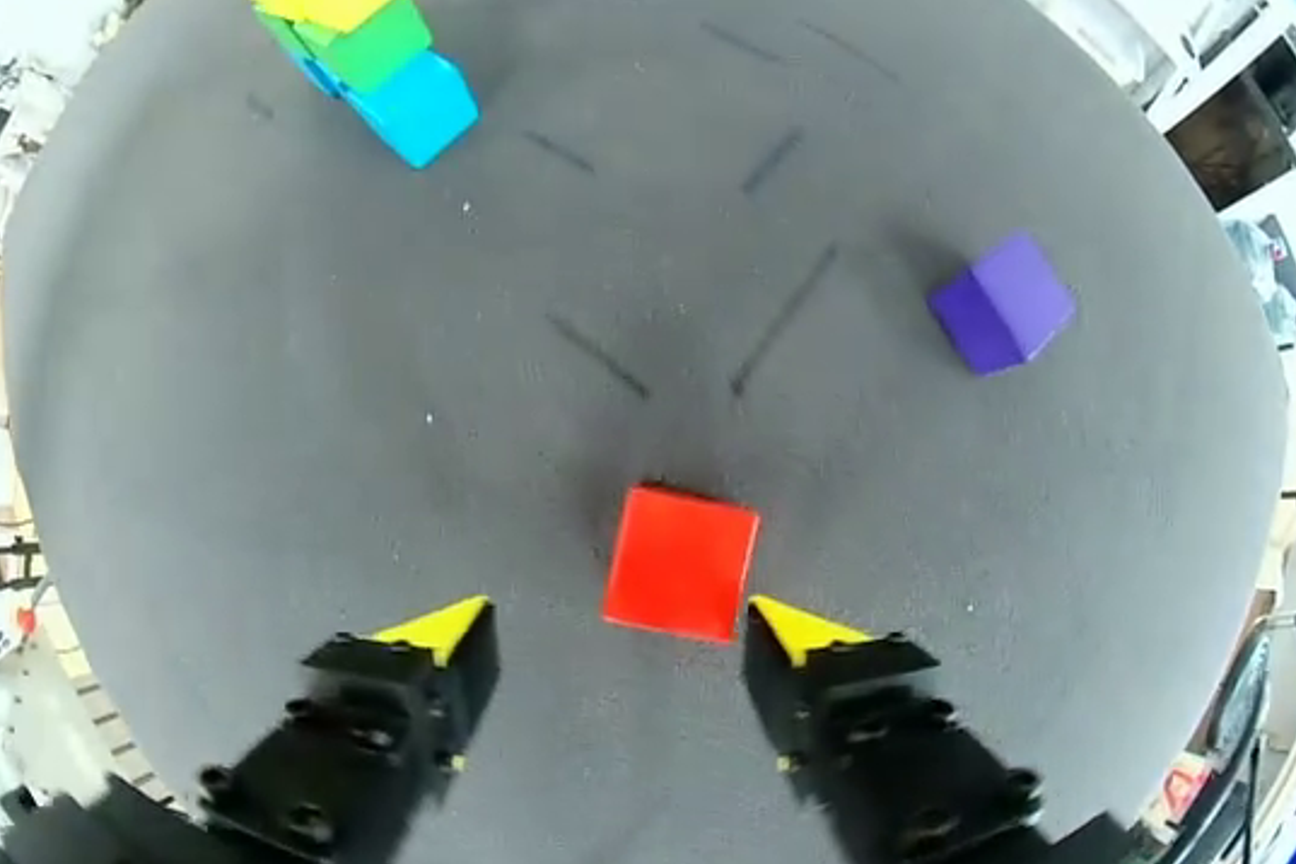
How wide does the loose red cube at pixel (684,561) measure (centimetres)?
2.9 centimetres
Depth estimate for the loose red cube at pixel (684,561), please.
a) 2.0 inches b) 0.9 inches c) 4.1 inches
c
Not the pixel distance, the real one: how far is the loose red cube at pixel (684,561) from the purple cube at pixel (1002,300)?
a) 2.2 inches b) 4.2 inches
b
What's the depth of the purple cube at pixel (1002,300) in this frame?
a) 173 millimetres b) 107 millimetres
b
